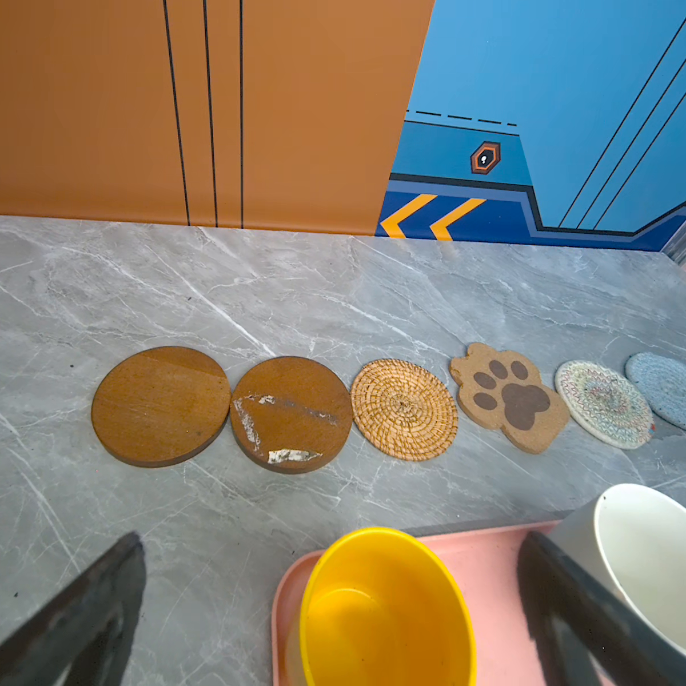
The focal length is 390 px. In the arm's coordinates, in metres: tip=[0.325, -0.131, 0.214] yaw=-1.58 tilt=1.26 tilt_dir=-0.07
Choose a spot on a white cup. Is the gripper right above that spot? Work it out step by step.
White cup: at (649, 551)
Where the gripper would land: (269, 670)
Offset right in the image: about 0.231 m
Offset up in the image: about 0.050 m
Image right, in the arm's axes = (cos(yaw), sin(yaw)) = (cos(-1.58), sin(-1.58)) = (-0.009, -1.000)
Image up, in the arm's axes = (-sin(yaw), cos(yaw)) = (1.000, -0.009)
Move = offset right * image right + offset up * image up = 0.231 * (-0.009, -1.000) + 0.050 * (1.000, -0.009) = (0.048, -0.231) m
Goal = tip + move = (0.325, -0.131) + (0.048, -0.231) = (0.373, -0.362) m
Length of the move = sqrt(0.048^2 + (-0.231)^2) = 0.236 m
Lined up (within 0.02 m)? 0.236 >= 0.02, so no
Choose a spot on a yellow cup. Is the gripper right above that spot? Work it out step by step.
Yellow cup: at (382, 625)
Where the gripper would land: (269, 670)
Offset right in the image: about 0.070 m
Offset up in the image: about 0.022 m
Image right, in the arm's axes = (cos(yaw), sin(yaw)) = (cos(-1.58), sin(-1.58)) = (-0.009, -1.000)
Image up, in the arm's axes = (-sin(yaw), cos(yaw)) = (1.000, -0.009)
Move = offset right * image right + offset up * image up = 0.070 * (-0.009, -1.000) + 0.022 * (1.000, -0.009) = (0.021, -0.070) m
Goal = tip + move = (0.325, -0.131) + (0.021, -0.070) = (0.346, -0.201) m
Length of the move = sqrt(0.021^2 + (-0.070)^2) = 0.073 m
Lined up (within 0.02 m)? 0.073 >= 0.02, so no
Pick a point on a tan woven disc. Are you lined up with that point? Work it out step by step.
Tan woven disc: at (405, 408)
Where the gripper would land: (269, 670)
Offset right in the image: about 0.111 m
Offset up in the image: about 0.185 m
Image right, in the arm's axes = (cos(yaw), sin(yaw)) = (cos(-1.58), sin(-1.58)) = (-0.009, -1.000)
Image up, in the arm's axes = (-sin(yaw), cos(yaw)) = (1.000, -0.009)
Move = offset right * image right + offset up * image up = 0.111 * (-0.009, -1.000) + 0.185 * (1.000, -0.009) = (0.184, -0.113) m
Goal = tip + move = (0.325, -0.131) + (0.184, -0.113) = (0.509, -0.244) m
Length of the move = sqrt(0.184^2 + (-0.113)^2) = 0.216 m
Lined up (within 0.02 m)? 0.216 >= 0.02, so no
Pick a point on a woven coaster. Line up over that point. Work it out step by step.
Woven coaster: at (607, 406)
Where the gripper would land: (269, 670)
Offset right in the image: about 0.340 m
Offset up in the image: about 0.209 m
Image right, in the arm's axes = (cos(yaw), sin(yaw)) = (cos(-1.58), sin(-1.58)) = (-0.009, -1.000)
Image up, in the arm's axes = (-sin(yaw), cos(yaw)) = (1.000, -0.009)
Move = offset right * image right + offset up * image up = 0.340 * (-0.009, -1.000) + 0.209 * (1.000, -0.009) = (0.206, -0.342) m
Goal = tip + move = (0.325, -0.131) + (0.206, -0.342) = (0.531, -0.473) m
Length of the move = sqrt(0.206^2 + (-0.342)^2) = 0.399 m
Already lined up (within 0.02 m)? 0.399 >= 0.02, so no
